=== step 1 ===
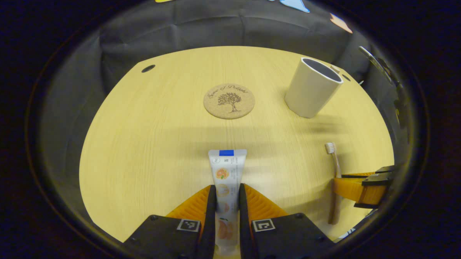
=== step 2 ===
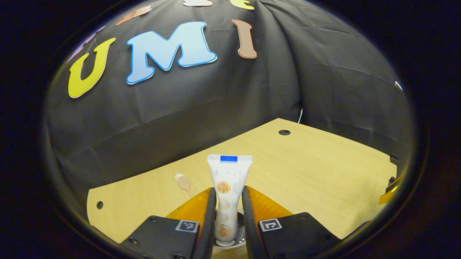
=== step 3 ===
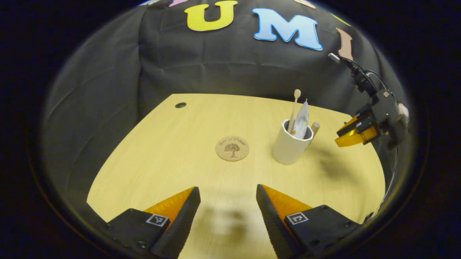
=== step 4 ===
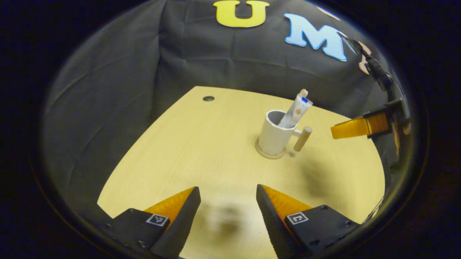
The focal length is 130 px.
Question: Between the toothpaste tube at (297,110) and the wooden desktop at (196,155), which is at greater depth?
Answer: the wooden desktop

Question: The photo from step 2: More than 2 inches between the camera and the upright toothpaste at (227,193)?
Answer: yes

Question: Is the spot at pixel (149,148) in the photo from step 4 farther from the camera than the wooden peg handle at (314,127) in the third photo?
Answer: yes

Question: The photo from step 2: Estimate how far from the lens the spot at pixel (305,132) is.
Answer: 23.4 inches

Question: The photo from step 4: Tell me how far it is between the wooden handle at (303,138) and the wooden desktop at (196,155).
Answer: 12.1 inches

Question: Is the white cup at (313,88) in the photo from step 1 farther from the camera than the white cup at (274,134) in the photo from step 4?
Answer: no

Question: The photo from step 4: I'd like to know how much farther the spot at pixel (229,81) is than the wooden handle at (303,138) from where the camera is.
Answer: 17.6 inches

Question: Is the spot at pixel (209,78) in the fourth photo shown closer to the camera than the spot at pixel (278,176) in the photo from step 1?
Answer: no

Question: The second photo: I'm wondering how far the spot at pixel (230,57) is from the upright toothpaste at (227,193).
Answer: 25.2 inches

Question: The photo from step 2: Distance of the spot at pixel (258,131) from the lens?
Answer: 27.4 inches

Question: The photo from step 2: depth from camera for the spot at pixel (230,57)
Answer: 20.8 inches

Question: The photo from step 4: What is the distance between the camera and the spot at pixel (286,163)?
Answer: 12.7 inches

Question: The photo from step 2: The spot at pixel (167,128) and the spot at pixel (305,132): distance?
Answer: 27.2 inches

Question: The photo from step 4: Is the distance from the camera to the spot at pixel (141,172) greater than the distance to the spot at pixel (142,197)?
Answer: yes

